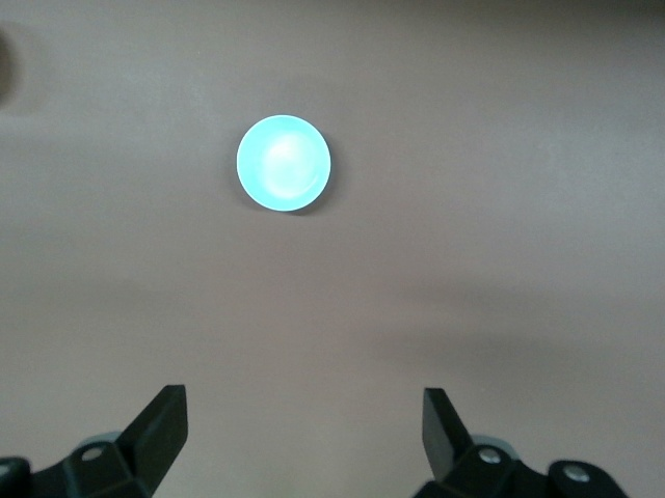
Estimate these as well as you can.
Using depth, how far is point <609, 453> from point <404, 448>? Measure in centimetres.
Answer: 30.7 centimetres
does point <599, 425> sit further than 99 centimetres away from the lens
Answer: No
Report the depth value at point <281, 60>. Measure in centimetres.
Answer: 53.1 centimetres
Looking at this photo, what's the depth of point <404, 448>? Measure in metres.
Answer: 0.604 metres
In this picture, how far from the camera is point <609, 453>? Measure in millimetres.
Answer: 599 millimetres
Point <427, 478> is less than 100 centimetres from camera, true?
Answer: Yes
